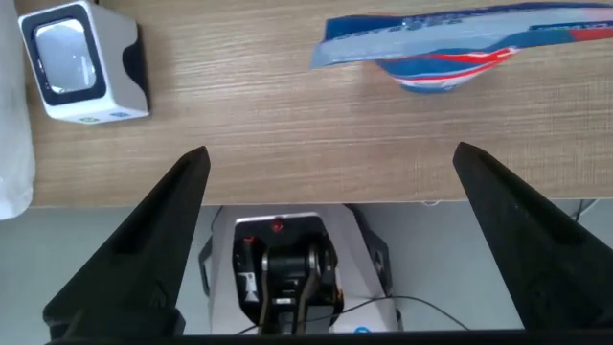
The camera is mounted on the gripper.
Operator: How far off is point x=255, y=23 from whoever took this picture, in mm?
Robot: 335 millimeters
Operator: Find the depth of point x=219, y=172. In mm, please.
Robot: 362 millimeters
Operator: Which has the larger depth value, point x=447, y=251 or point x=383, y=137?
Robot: Point x=447, y=251
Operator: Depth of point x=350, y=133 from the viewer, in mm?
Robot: 324 millimeters
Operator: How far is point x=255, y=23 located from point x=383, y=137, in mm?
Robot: 182 millimeters
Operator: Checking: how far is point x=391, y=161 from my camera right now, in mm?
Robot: 318 millimeters
